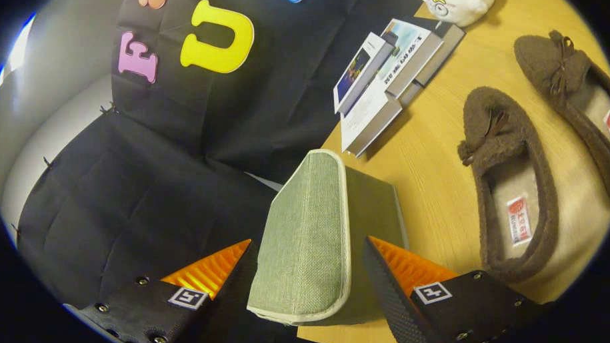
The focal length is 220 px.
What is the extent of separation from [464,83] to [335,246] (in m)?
0.332

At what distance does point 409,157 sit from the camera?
0.352m

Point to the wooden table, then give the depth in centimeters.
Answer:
(442, 127), 29.1 centimeters

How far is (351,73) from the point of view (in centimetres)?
51.4

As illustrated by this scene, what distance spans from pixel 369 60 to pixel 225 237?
2.895ft

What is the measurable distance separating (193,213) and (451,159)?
930mm

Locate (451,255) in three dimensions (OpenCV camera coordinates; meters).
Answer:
(0.174, 0.120, 0.203)

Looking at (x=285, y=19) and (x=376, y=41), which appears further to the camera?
(x=285, y=19)

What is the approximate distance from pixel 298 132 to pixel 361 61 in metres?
0.501

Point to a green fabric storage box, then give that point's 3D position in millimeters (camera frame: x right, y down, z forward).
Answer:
[375, 209], at (97, 62, 292)

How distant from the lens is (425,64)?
30.4 centimetres

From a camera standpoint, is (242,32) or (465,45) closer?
(465,45)

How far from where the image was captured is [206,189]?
939mm

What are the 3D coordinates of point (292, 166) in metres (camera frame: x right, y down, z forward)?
(-0.062, -0.027, 1.073)

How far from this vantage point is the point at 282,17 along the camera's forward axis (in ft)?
1.832

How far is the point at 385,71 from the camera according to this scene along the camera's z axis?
0.383m

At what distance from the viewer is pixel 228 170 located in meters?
1.049

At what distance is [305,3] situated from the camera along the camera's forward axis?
50.6cm

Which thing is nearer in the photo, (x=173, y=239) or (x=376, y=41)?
(x=376, y=41)
